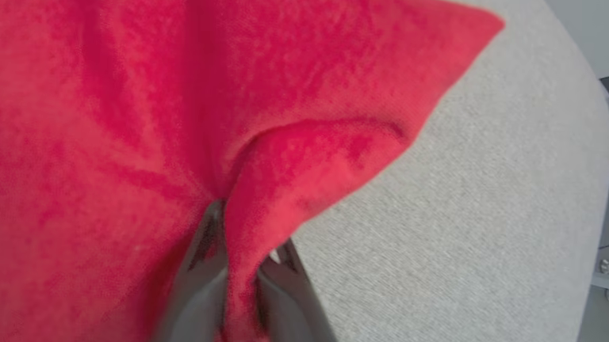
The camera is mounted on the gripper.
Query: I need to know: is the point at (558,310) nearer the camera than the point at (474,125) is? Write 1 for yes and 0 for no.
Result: 0
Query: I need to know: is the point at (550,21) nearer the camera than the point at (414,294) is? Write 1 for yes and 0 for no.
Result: 0
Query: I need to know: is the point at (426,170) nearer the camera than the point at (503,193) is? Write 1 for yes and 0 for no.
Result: 1
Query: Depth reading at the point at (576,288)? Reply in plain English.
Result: From where the picture was taken, the point at (576,288) is about 31.8 cm away.
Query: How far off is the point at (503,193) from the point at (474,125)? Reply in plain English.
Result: The straight-line distance between the point at (474,125) and the point at (503,193) is 4.9 cm.
